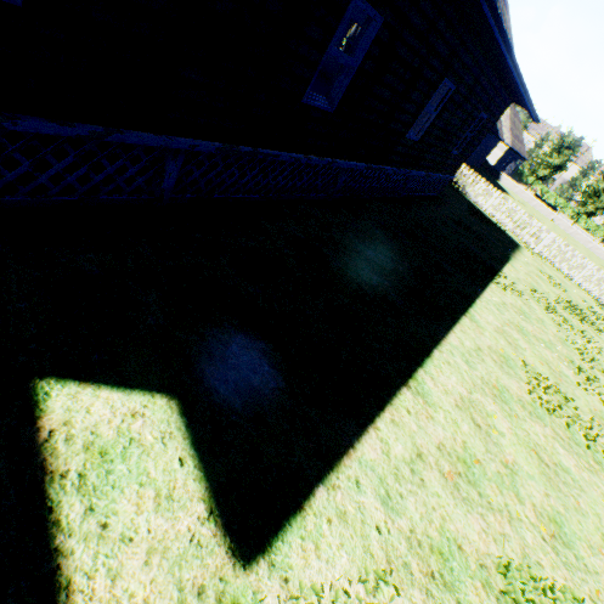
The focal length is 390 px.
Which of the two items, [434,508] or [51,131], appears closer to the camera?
[51,131]

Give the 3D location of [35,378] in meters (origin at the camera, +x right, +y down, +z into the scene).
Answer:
(-2.11, 0.61, 3.15)

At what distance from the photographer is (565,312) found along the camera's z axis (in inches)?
562

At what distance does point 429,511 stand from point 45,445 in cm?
371

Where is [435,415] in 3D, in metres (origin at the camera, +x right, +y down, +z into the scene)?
(1.93, 1.62, 5.48)

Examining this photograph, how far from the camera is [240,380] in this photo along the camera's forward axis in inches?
164

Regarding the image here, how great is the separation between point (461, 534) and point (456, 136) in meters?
13.0

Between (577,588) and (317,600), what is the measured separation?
360 centimetres

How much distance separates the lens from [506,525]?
4.57 metres

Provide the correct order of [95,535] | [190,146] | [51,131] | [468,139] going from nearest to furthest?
1. [95,535]
2. [51,131]
3. [190,146]
4. [468,139]

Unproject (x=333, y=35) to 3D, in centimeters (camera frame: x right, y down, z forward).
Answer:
(48, -393, 582)

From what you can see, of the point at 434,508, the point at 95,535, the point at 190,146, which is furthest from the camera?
the point at 190,146

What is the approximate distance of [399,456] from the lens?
4.52 metres

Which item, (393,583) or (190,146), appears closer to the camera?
(393,583)

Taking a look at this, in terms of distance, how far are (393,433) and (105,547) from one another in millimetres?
3269

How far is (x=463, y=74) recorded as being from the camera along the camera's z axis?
1015 centimetres

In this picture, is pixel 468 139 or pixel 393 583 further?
pixel 468 139

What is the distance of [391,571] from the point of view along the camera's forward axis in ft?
11.1

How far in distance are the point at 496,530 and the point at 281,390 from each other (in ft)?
9.91

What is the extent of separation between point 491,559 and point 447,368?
3.06 m

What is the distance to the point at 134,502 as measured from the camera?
9.35 ft

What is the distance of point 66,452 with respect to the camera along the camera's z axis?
2.87 metres

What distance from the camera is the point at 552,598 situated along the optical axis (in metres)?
4.11
